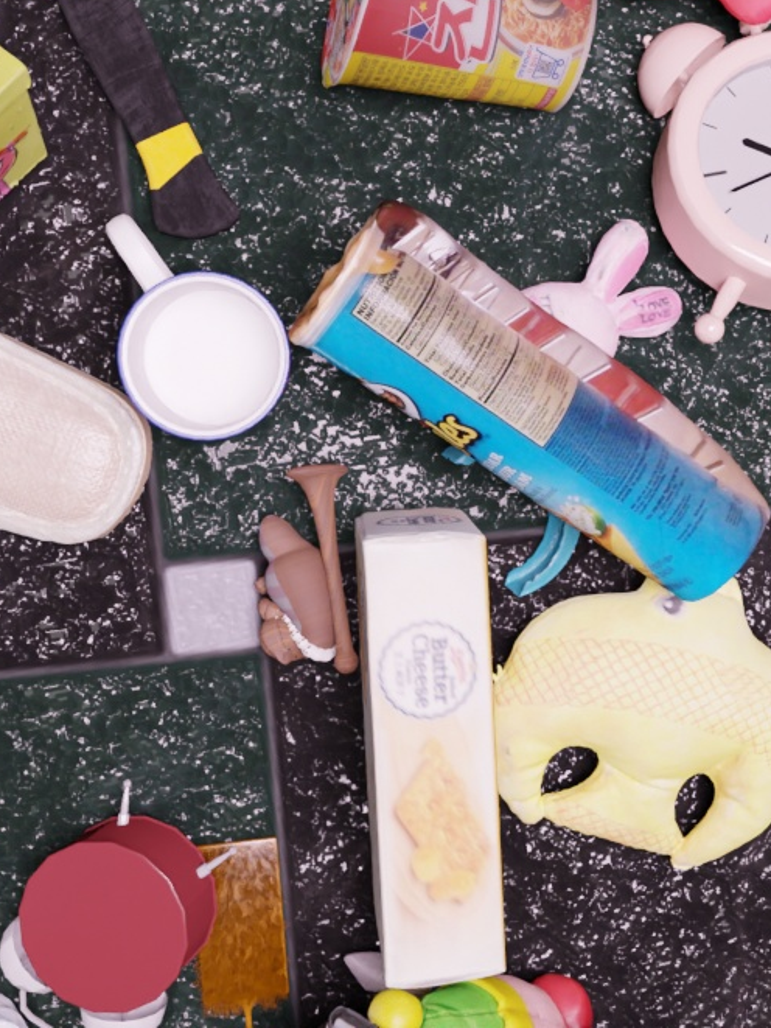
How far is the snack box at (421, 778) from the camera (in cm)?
68.4
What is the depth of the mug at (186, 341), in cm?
66.5
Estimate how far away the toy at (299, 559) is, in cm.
69.9
